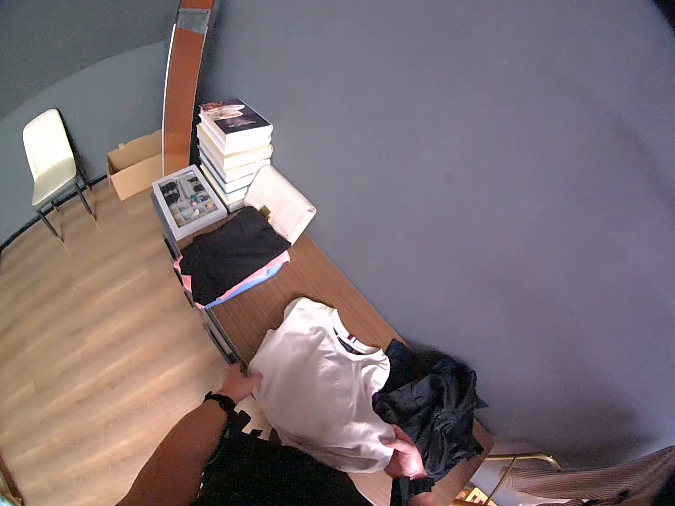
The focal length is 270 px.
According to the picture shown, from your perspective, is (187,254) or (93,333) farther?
(93,333)

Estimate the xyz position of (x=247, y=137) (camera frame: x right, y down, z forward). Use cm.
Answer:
(-26.3, -34.4, 71.6)

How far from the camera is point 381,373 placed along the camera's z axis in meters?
0.65

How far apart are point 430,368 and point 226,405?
517 mm

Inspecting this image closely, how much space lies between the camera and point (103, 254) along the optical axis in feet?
4.32

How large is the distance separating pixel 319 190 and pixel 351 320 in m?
0.40

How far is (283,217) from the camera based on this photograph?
31.01 inches

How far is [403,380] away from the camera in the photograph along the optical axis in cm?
64.2

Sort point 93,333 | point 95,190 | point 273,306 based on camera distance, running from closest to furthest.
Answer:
point 273,306 → point 93,333 → point 95,190

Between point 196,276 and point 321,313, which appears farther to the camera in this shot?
point 321,313

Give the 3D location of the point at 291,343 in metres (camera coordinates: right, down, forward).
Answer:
(-0.115, 0.229, 0.649)

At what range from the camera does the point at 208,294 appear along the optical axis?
2.120 feet

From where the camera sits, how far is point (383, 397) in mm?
611

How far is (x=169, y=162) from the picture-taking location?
4.380 ft

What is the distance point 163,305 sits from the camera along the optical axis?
4.253 ft

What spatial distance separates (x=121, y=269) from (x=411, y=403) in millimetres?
1753

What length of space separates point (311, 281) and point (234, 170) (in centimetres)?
42.1

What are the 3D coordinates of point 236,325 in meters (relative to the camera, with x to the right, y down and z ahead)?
(-0.274, 0.201, 0.684)

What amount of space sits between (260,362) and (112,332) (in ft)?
3.64

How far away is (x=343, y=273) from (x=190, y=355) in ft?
3.16

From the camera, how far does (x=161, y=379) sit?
102.3 centimetres

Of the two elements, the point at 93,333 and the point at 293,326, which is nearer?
the point at 293,326

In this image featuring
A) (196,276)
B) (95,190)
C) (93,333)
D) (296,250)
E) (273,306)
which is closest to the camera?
(196,276)
